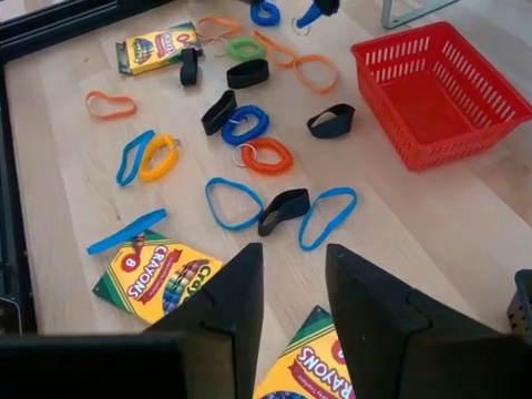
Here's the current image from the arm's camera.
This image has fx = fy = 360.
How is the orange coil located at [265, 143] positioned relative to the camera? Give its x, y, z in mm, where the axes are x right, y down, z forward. 0, -59, 390
